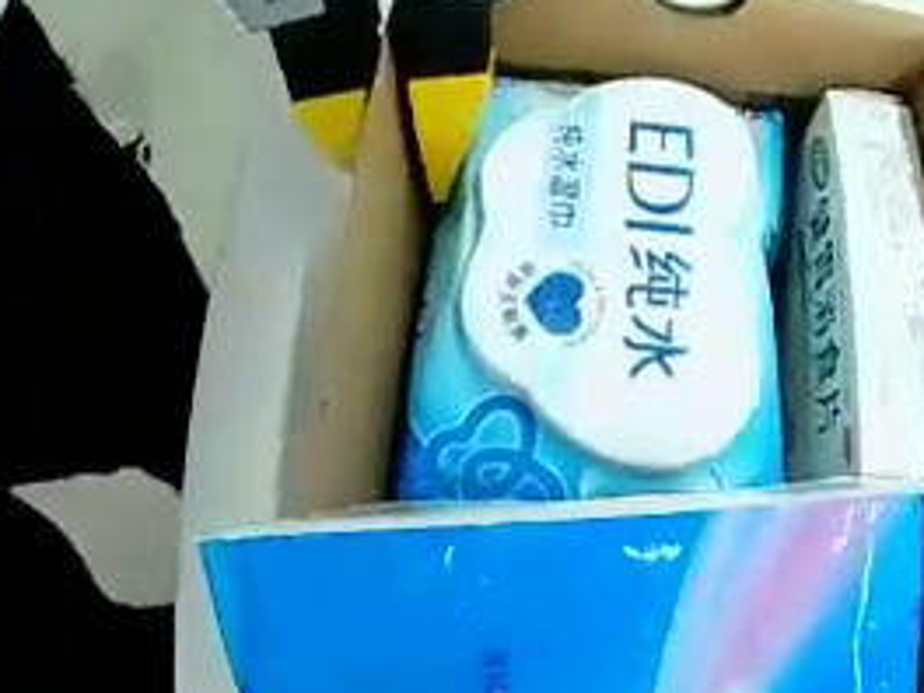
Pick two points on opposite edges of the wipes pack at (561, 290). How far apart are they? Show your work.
Physical span ≈ 8.8 cm
Opposite edges: (425, 290), (768, 290)
Span in the image = 768 − 425 = 343 px
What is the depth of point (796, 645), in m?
0.08
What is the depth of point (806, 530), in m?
0.08
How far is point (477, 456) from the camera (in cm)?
17.3
